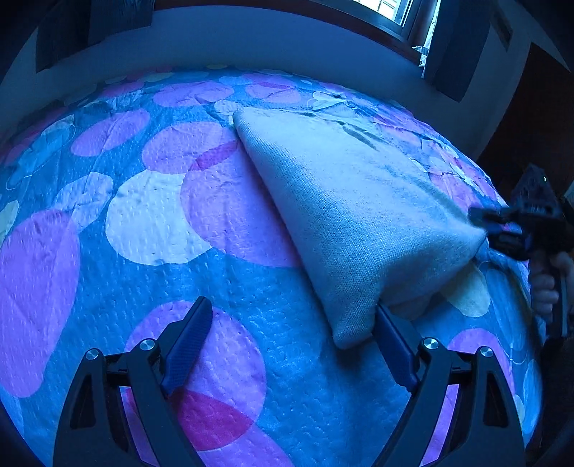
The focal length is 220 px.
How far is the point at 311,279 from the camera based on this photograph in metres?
0.127

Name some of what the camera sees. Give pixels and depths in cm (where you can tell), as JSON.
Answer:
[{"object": "window", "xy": [390, 10]}, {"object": "cream knitted garment", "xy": [351, 201], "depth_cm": 12.7}, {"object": "spotted bedspread", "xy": [143, 222], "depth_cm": 13.9}]

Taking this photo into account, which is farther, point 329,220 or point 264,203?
point 264,203

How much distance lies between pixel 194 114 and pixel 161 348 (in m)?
0.304

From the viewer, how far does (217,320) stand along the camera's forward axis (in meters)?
0.110

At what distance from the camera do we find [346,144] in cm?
21.4

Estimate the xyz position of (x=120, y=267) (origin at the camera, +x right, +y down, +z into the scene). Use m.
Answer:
(-0.109, 0.017, 0.112)

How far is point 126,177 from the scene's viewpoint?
161 millimetres

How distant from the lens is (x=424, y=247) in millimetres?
109

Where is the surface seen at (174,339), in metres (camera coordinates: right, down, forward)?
(-0.046, 0.040, 0.075)

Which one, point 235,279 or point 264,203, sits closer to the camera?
point 235,279

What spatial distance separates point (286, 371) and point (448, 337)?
4.99 inches

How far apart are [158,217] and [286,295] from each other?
0.110 metres

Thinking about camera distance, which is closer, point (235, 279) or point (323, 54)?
point (235, 279)

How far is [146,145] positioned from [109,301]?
7.16 inches

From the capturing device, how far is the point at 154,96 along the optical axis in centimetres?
28.4

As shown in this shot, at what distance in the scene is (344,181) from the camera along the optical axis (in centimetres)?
14.4

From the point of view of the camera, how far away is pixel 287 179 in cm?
14.7
